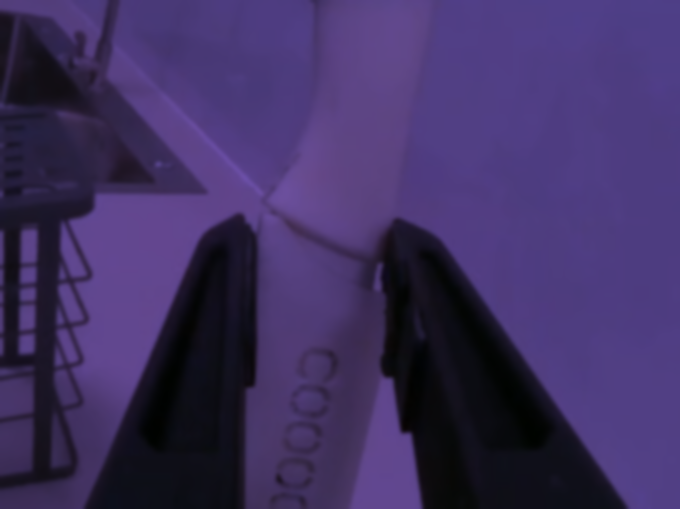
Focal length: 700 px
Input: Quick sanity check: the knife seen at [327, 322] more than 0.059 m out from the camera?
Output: Yep
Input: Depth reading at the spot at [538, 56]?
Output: That's 0.620 m.
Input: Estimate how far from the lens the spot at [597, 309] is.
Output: That's 0.593 m.
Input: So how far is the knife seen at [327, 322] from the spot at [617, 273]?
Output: That's roughly 0.511 m.
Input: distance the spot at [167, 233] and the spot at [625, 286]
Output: About 0.423 m, straight-line.
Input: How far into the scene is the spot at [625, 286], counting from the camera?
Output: About 0.571 m from the camera.
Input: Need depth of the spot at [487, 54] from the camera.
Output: Maybe 0.664 m.
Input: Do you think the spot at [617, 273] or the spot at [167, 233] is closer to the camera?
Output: the spot at [617, 273]
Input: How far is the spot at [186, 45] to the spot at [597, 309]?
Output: 0.724 m or so.
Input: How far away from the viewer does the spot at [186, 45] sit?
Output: Its depth is about 1.035 m.
